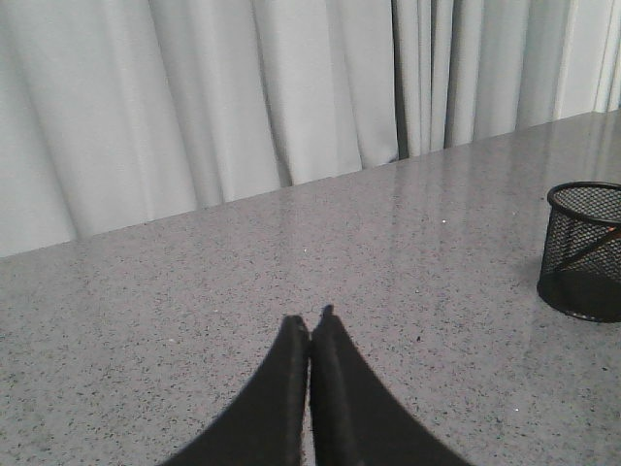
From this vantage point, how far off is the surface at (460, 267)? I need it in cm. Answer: 50.3 cm from the camera.
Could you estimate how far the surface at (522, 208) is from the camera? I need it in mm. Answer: Roughly 627 mm.
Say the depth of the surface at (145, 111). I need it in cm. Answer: 58.8 cm or so.
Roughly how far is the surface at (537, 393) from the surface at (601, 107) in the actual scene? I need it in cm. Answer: 91.1 cm
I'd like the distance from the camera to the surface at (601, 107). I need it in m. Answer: Looks like 1.041 m.
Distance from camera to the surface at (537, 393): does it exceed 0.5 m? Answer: No
